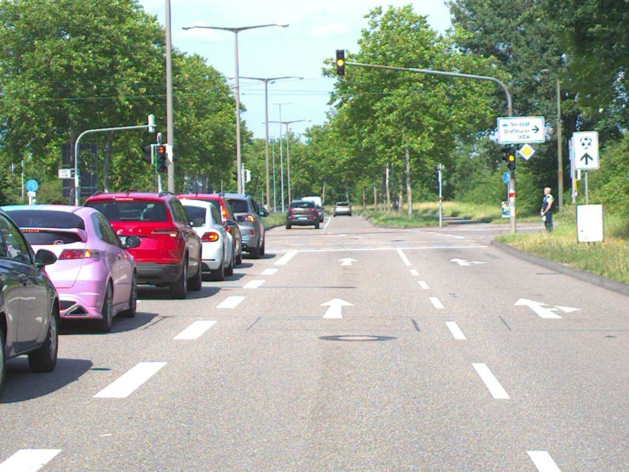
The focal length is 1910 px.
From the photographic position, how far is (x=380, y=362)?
1767 centimetres

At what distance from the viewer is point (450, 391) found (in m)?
15.0

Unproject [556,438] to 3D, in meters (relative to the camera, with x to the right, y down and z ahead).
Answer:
(1.53, 1.28, 12.08)

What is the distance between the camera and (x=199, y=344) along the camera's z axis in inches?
772

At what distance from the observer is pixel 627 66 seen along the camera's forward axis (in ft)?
151

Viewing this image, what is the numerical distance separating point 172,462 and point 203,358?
702 centimetres

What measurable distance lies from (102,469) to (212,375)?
5.49 metres

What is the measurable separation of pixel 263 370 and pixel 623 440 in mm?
5329

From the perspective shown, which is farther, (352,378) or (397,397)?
(352,378)

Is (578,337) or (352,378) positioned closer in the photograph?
(352,378)

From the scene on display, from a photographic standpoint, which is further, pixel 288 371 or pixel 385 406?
pixel 288 371

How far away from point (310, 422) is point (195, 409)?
3.93 feet

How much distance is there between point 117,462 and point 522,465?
2317 millimetres

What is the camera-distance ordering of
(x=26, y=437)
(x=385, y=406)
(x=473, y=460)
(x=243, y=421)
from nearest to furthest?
(x=473, y=460), (x=26, y=437), (x=243, y=421), (x=385, y=406)

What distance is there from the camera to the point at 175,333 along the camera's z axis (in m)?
21.0

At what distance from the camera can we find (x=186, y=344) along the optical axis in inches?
771

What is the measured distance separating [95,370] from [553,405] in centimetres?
450

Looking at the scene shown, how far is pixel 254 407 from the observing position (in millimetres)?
13878

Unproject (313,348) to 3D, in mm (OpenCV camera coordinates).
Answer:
(-13, 1110, 18958)

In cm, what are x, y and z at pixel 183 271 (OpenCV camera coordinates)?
(-192, 52, 2812)

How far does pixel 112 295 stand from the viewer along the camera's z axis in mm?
20974

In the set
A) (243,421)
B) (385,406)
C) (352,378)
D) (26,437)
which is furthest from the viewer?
(352,378)

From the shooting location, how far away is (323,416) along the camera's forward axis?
13.3 m
